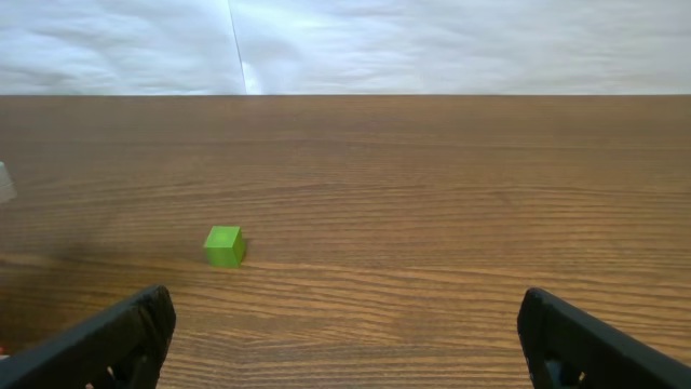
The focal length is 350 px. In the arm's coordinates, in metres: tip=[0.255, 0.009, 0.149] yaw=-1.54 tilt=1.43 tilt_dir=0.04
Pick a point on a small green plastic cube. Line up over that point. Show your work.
Small green plastic cube: at (224, 246)
Going straight down, the gripper lands: below the picture
Gap right in the picture ≈ -0.115 m
Gap up in the picture ≈ 0.163 m
Picture right, in the arm's axes = (cos(yaw), sin(yaw)) = (cos(-1.54), sin(-1.54)) = (0.031, -1.000)
Picture up, in the arm's axes = (-sin(yaw), cos(yaw)) = (1.000, 0.031)
Move = gap right * picture right + gap up * picture up = -0.115 * (0.031, -1.000) + 0.163 * (1.000, 0.031) = (0.159, 0.120) m
Goal = tip + move = (0.255, 0.009) + (0.159, 0.120) = (0.414, 0.129) m
Distance to move = sqrt(0.159^2 + 0.120^2) = 0.199 m
Lined up already (within 0.02 m)? 0.199 >= 0.02, so no
